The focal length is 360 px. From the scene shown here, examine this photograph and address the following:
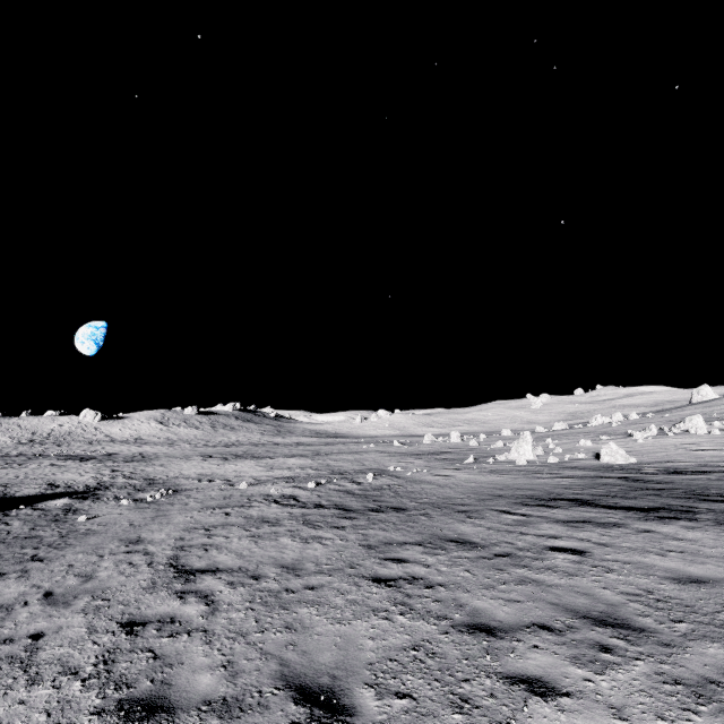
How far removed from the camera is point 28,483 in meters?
22.9

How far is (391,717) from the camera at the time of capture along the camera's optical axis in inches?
141

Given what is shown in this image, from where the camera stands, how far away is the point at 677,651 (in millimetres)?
4406

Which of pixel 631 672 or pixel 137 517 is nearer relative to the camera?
pixel 631 672

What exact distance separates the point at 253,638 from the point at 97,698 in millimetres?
1776

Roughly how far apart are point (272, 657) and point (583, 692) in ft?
11.8

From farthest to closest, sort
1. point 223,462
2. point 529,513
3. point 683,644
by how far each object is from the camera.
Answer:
point 223,462 → point 529,513 → point 683,644

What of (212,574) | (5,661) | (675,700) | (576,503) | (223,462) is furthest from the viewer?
(223,462)

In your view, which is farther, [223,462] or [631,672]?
[223,462]

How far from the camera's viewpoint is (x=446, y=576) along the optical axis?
22.6 feet

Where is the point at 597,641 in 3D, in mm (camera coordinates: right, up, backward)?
(3031, -3598, -4652)

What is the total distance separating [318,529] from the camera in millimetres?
10500

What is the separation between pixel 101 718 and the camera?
3748mm

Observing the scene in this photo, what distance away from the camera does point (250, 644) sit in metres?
4.95

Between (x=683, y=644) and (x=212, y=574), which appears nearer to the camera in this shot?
(x=683, y=644)

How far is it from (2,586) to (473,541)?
10330 mm

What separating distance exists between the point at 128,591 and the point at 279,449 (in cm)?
3763

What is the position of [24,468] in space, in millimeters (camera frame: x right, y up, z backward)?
(-28116, -8901, -30141)

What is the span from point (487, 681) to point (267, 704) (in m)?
2.40

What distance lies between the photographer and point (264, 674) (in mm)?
4312

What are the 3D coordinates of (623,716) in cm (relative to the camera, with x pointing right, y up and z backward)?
(251, -340, -347)

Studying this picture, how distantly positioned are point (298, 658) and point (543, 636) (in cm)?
324

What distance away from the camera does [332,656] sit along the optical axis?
459cm
